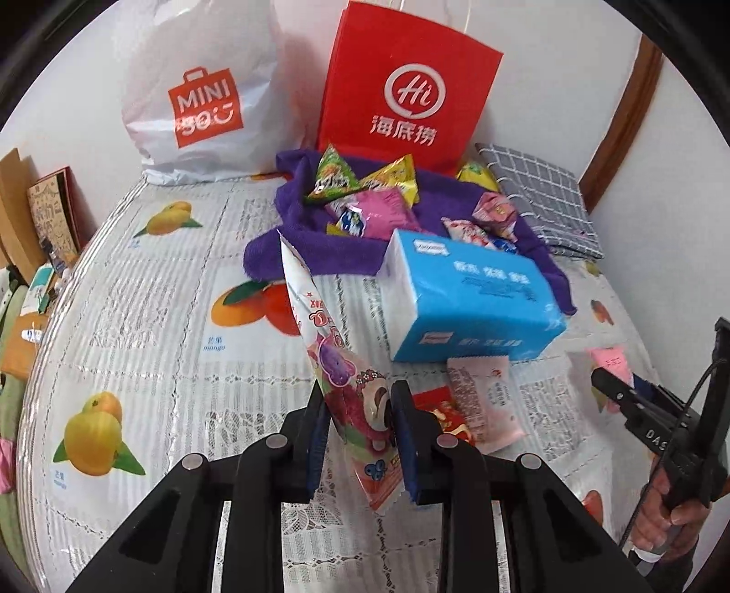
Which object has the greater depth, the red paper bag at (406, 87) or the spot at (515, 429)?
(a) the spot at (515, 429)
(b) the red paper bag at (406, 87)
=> (b)
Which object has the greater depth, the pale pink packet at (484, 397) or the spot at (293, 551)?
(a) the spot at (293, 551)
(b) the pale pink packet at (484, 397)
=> (b)
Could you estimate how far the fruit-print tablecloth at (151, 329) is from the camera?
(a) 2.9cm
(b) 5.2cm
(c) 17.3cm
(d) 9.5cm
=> (c)
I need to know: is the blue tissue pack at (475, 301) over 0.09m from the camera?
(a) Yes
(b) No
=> (a)
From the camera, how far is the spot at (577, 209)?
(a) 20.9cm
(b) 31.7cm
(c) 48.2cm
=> (c)
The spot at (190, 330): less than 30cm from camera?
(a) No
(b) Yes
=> (b)
